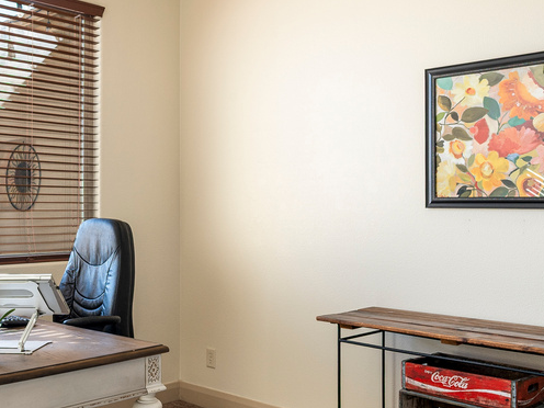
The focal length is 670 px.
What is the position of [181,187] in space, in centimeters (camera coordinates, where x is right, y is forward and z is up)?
(-61, 443, 11)

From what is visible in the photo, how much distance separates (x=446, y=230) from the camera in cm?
321

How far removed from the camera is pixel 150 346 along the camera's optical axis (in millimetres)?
2204

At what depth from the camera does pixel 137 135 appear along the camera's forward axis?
4185 mm

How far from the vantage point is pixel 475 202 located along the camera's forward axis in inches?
122

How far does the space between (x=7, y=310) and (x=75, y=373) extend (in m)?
0.75

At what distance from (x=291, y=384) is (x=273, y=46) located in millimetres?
1948

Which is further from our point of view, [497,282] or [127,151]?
[127,151]

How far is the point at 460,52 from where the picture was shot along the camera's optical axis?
3.21m

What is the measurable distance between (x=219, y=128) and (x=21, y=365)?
2.55 metres

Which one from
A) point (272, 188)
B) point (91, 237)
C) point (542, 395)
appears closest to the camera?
point (542, 395)

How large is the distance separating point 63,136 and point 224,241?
3.83 ft

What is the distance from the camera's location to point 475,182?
3111 mm

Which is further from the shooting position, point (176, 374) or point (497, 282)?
point (176, 374)

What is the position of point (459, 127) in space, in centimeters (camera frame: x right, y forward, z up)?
(84, 316, 34)

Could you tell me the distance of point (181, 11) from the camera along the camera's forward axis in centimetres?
449

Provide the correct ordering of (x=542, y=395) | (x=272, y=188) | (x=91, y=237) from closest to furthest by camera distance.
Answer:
(x=542, y=395) < (x=91, y=237) < (x=272, y=188)

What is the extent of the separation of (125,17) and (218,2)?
1.93ft

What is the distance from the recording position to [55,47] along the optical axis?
12.5 feet

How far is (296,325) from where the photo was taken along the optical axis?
3.78 m

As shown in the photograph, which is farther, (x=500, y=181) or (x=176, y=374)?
(x=176, y=374)

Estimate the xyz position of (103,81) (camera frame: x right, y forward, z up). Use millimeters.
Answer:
(-1023, 4006, 739)

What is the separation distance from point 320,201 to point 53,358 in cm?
200
